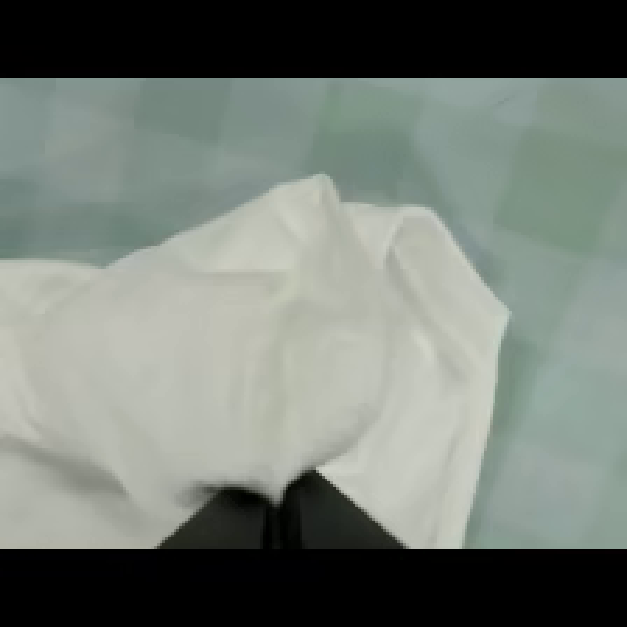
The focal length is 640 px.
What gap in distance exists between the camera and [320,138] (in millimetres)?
269

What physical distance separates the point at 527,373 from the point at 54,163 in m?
0.231

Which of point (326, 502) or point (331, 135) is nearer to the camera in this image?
point (326, 502)

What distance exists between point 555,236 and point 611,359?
0.178ft

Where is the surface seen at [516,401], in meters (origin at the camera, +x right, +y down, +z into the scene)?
(0.102, 0.022, 0.269)

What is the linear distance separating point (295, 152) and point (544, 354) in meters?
0.133

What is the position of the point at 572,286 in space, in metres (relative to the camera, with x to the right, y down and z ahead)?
(0.119, -0.025, 0.255)

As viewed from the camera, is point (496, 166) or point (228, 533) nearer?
point (228, 533)

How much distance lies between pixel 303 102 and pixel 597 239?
130 mm

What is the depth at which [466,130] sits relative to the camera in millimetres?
256

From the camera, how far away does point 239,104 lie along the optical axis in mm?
274

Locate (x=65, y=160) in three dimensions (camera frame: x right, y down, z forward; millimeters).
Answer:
(-96, -87, 297)

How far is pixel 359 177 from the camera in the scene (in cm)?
26.8

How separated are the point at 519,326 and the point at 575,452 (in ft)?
0.190

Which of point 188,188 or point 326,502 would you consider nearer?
point 326,502

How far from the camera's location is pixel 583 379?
0.261 metres

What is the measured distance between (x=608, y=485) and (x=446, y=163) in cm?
14.9

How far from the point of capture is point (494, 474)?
27.7 cm

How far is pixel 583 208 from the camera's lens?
0.250 meters

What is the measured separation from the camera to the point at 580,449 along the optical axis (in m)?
0.266

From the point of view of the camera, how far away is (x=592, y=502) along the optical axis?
0.884 feet
